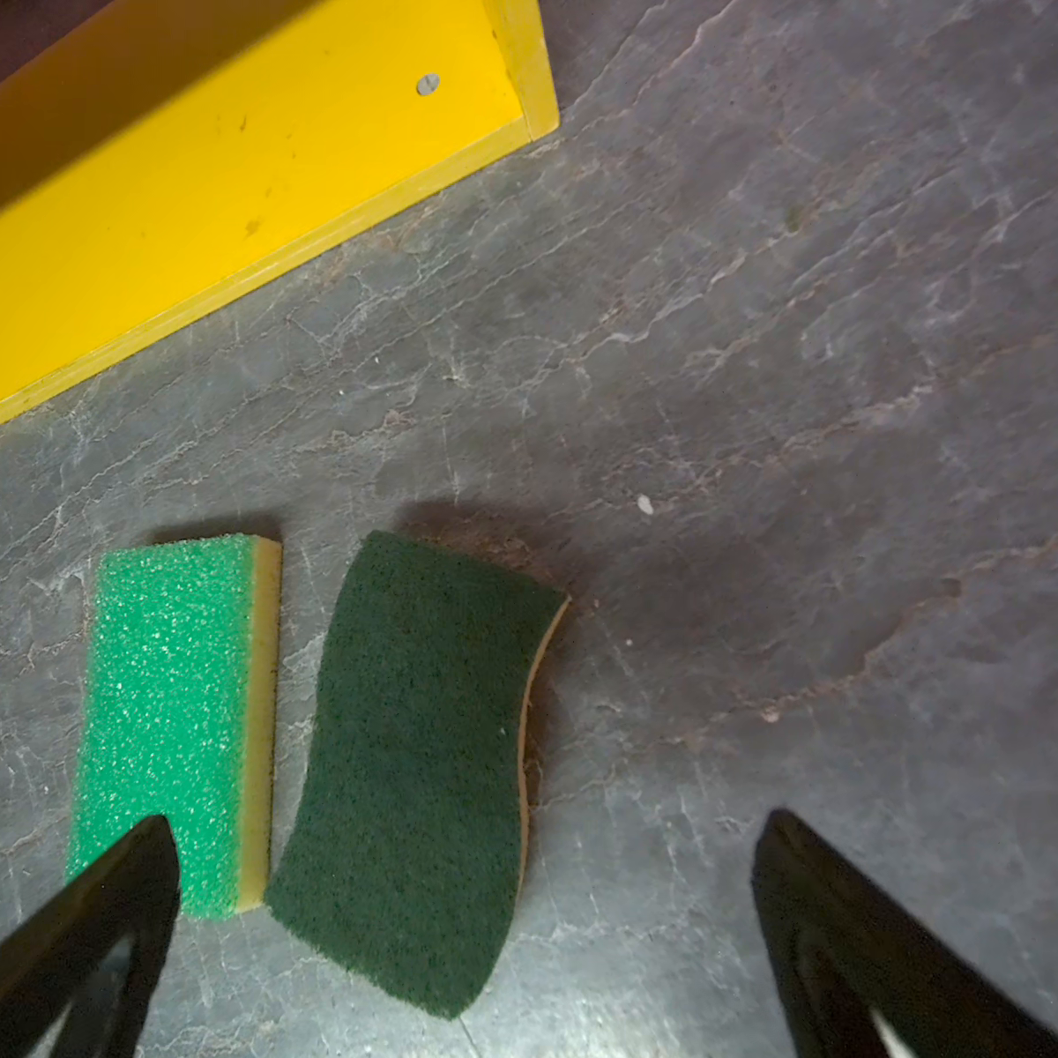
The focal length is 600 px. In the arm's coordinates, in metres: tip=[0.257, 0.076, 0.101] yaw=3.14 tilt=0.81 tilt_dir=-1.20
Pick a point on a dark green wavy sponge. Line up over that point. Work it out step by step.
Dark green wavy sponge: at (393, 887)
Spot straight below the gripper: (559, 777)
Error right in the picture ~ -0.042 m
Error up in the picture ~ -0.024 m
Picture right, in the arm's axes = (cos(yaw), sin(yaw)) = (cos(3.14), sin(3.14)) = (-1.000, 0.002)
Picture up, in the arm's axes = (-sin(yaw), cos(yaw)) = (-0.002, -1.000)
Move = error right * picture right + error up * picture up = -0.042 * (-1.000, 0.002) + (-0.024) * (-0.002, -1.000) = (0.042, 0.024) m
New position = tip + move = (0.257, 0.076) + (0.042, 0.024) = (0.299, 0.100) m
Length of the move = sqrt(0.042**2 + 0.024**2) = 0.048 m
Lined up already (within 0.02 m)? 0.048 >= 0.02, so no
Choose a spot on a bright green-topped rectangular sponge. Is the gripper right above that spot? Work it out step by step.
Bright green-topped rectangular sponge: at (176, 751)
Spot straight below the gripper: (559, 777)
Error right in the picture ~ -0.124 m
Error up in the picture ~ 0.007 m
Picture right, in the arm's axes = (cos(yaw), sin(yaw)) = (cos(3.14), sin(3.14)) = (-1.000, 0.002)
Picture up, in the arm's axes = (-sin(yaw), cos(yaw)) = (-0.002, -1.000)
Move = error right * picture right + error up * picture up = -0.124 * (-1.000, 0.002) + 0.007 * (-0.002, -1.000) = (0.124, -0.007) m
New position = tip + move = (0.257, 0.076) + (0.124, -0.007) = (0.381, 0.069) m
Length of the move = sqrt(0.124**2 + (-0.007)**2) = 0.124 m
Lined up (within 0.02 m)? 0.124 >= 0.02, so no
